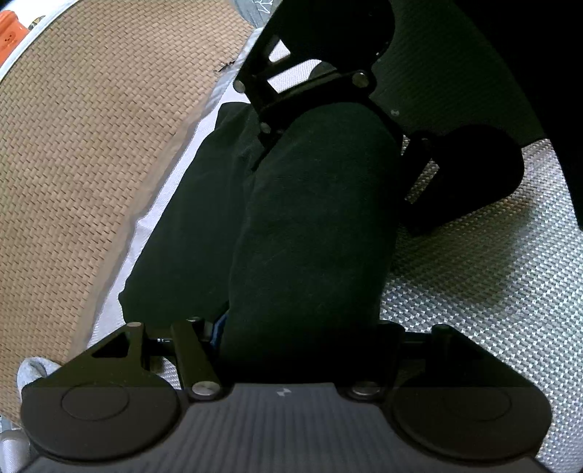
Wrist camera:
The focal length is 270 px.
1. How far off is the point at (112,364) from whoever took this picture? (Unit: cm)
6.4 cm
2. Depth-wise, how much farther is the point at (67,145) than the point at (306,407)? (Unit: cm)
30.5 cm
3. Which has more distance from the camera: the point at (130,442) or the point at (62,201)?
The point at (62,201)
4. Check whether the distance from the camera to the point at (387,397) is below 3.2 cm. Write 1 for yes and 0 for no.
0
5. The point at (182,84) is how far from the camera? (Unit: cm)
47.7 cm
